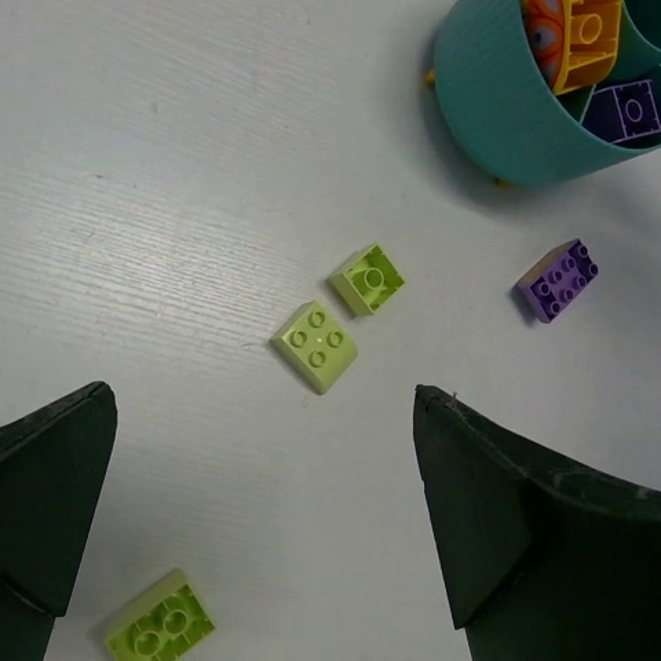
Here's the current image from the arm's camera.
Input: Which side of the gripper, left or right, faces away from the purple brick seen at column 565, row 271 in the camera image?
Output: Left.
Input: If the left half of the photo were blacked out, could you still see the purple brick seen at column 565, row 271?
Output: Yes.
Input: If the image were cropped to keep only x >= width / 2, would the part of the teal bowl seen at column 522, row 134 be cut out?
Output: No.
